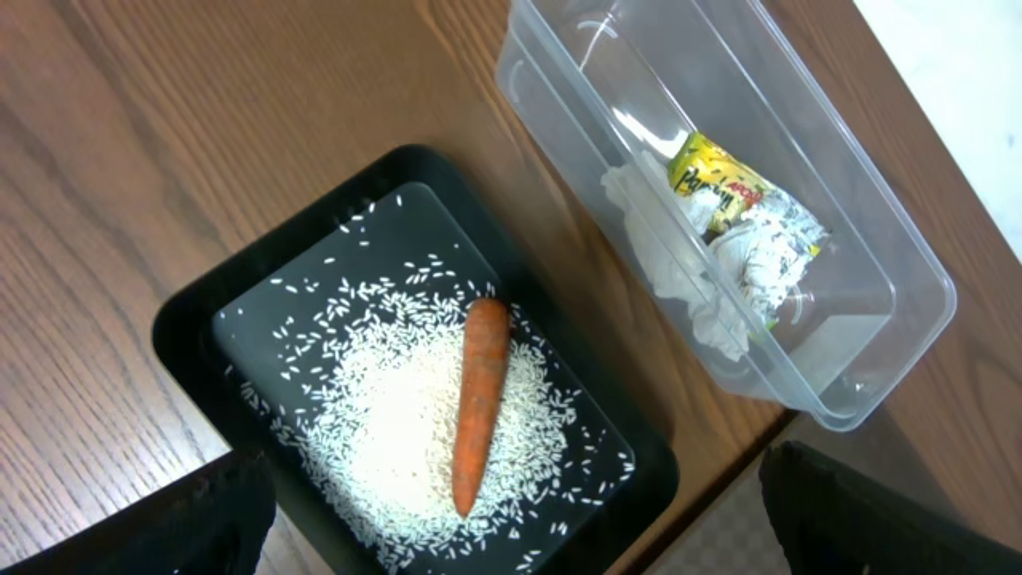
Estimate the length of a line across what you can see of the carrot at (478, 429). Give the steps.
Real size ≈ 12.5 cm
Endpoints: (471, 506), (490, 299)
Size in pixels = √((490 - 471)² + (506 - 299)²) = 208 px
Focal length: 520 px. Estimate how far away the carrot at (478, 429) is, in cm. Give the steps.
Distance = focal length · real size / size in pixels = 520 · 12.5 / 208 = 31.2 cm
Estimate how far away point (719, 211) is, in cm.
35.0
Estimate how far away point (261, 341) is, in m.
0.30
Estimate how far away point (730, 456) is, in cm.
37.4
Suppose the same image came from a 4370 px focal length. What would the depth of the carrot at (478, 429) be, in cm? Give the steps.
Distance = focal length · real size / size in pixels = 4370 · 12.5 / 208 = 262.6 cm
